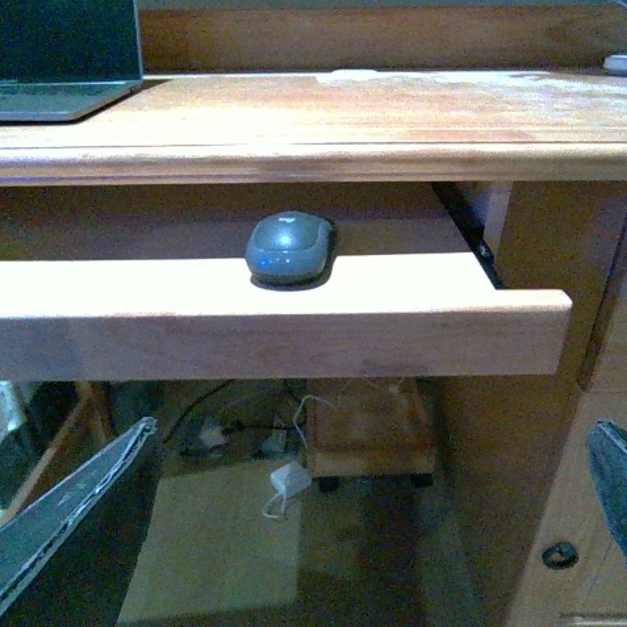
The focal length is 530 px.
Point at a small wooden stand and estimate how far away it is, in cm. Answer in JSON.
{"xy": [367, 426], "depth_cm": 106.3}
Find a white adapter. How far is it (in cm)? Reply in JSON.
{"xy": [289, 480], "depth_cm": 104.6}
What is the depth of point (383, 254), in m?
0.349
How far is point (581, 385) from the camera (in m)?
0.470
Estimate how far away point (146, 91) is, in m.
0.551
